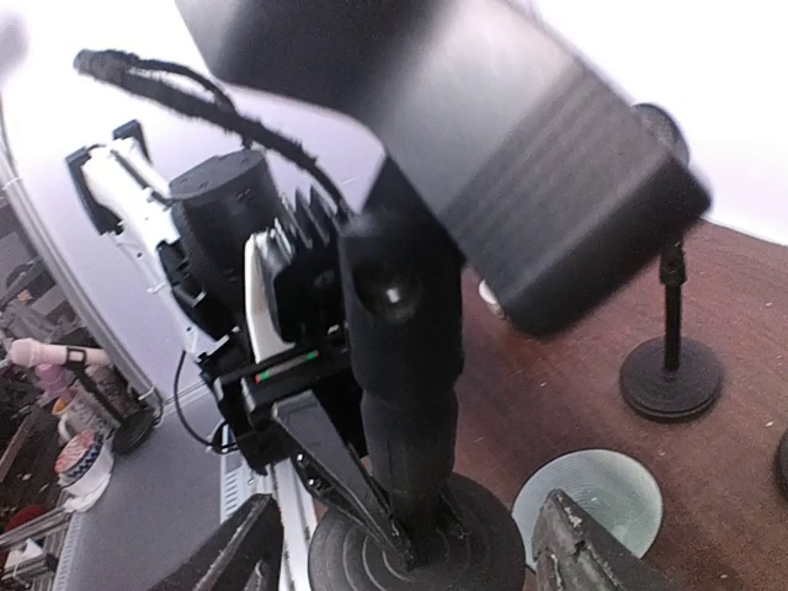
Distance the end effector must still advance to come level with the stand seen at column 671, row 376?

22.4 centimetres in the pointing direction.

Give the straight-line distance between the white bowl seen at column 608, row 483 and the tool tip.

25.5 centimetres away.

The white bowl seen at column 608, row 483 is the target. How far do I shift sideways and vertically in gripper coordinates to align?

Move 15.8 centimetres right and 15.5 centimetres down.

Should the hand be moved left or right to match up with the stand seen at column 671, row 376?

Easy: right.

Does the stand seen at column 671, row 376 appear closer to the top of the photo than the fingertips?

Yes.

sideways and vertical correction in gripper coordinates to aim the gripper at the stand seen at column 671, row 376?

Move the gripper 26.6 centimetres right and 12.8 centimetres down.

